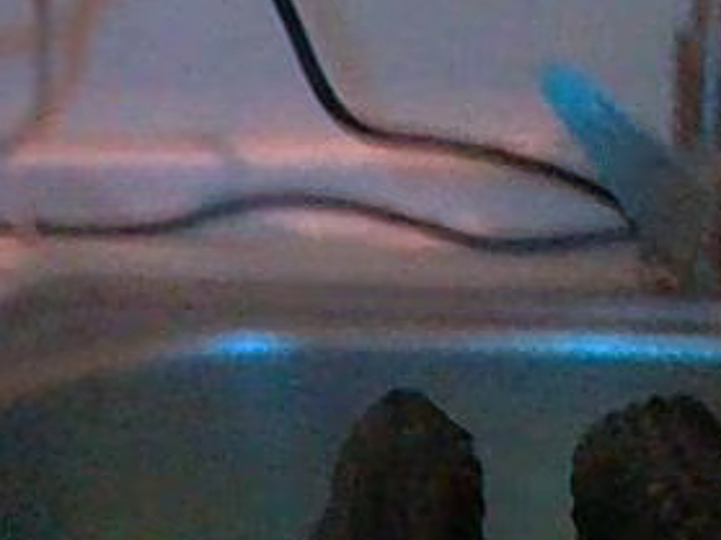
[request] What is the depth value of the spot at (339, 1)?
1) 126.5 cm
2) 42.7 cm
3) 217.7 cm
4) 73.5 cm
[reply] 2)
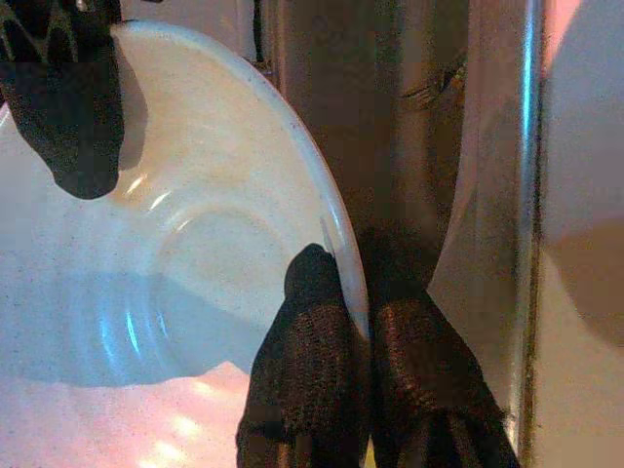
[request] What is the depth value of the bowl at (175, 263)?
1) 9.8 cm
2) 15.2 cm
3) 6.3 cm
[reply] 2)
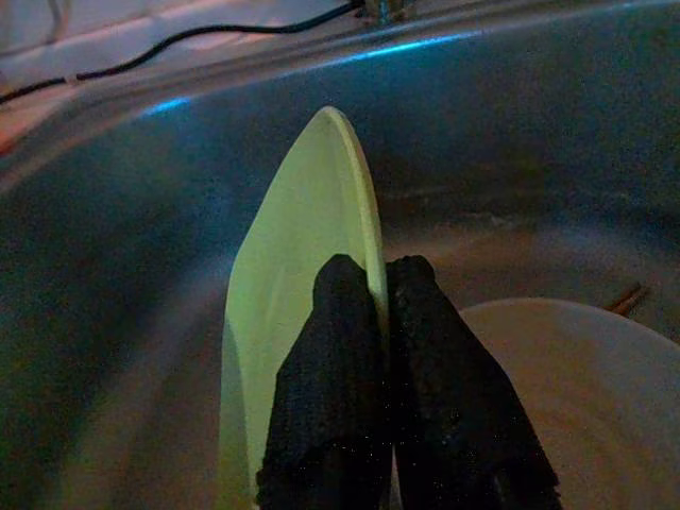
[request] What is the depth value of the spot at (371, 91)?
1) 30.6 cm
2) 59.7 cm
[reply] 1)
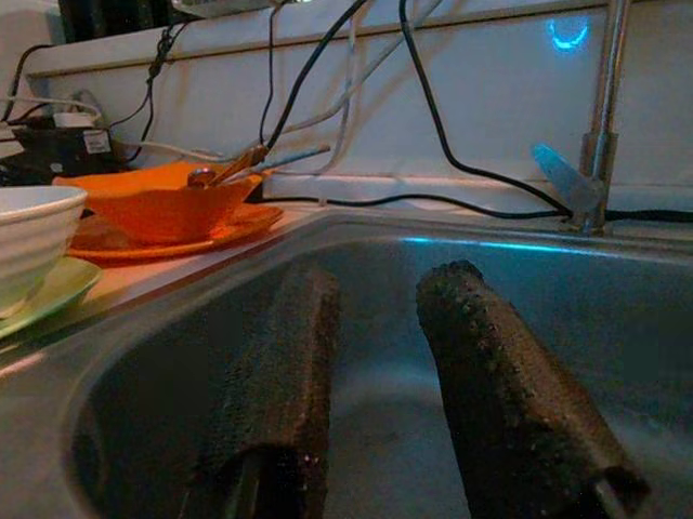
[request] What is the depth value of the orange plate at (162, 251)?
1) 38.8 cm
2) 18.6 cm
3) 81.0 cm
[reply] 1)
